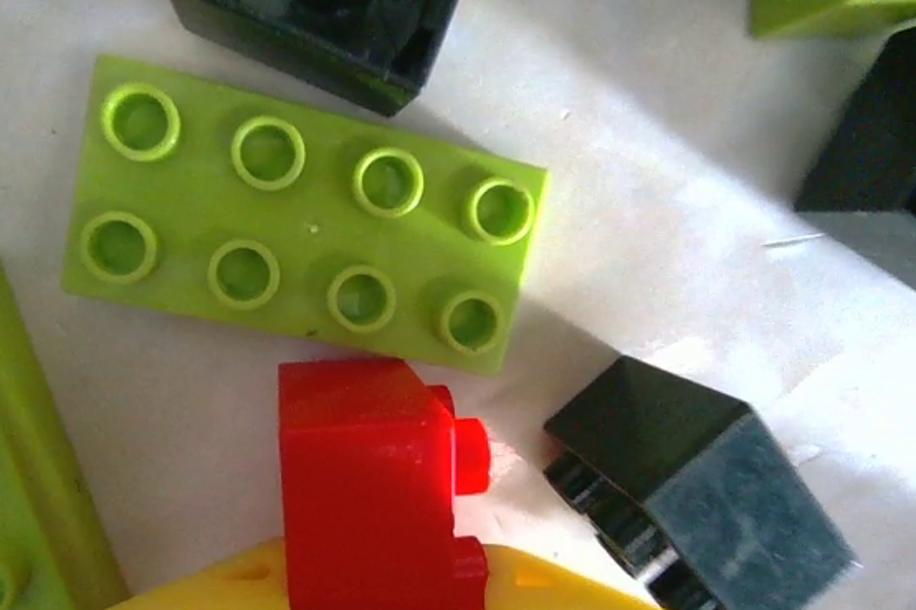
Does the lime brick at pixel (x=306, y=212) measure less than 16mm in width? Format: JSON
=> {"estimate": false}
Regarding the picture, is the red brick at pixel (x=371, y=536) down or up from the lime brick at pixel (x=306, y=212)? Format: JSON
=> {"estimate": "down"}
